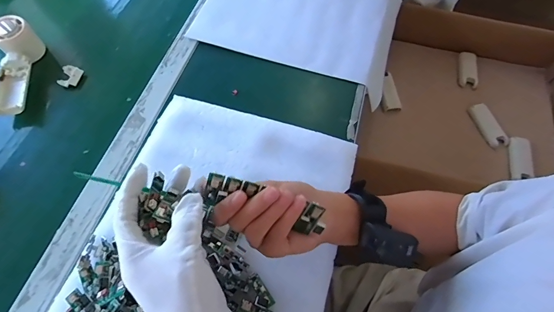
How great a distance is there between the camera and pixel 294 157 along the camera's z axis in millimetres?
444

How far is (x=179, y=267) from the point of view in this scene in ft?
0.786

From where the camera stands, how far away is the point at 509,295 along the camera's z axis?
26.0 cm

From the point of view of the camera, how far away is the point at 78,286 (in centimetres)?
34.5

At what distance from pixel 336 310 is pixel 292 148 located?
27.3cm

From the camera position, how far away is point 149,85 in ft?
1.738

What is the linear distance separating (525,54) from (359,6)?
453 millimetres

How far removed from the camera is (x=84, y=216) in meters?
0.420

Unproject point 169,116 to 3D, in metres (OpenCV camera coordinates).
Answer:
(-0.152, -0.057, 0.465)

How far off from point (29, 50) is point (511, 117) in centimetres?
93.5

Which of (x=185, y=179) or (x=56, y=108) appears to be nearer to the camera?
(x=185, y=179)

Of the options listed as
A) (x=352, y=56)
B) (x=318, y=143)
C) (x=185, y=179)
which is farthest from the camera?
(x=352, y=56)

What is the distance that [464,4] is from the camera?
4.059 ft

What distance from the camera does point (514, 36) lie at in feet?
2.425

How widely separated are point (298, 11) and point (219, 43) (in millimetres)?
162

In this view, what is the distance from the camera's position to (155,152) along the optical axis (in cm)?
43.2

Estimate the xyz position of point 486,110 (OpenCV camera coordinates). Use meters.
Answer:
(0.462, -0.100, 0.720)

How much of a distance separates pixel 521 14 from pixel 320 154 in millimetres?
1325

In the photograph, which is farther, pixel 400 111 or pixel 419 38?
pixel 419 38

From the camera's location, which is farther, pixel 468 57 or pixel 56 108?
pixel 468 57

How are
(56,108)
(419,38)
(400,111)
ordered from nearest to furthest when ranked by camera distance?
1. (56,108)
2. (400,111)
3. (419,38)

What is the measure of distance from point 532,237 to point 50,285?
496mm

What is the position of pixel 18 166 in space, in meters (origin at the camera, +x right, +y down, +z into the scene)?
(-0.364, 0.015, 0.461)
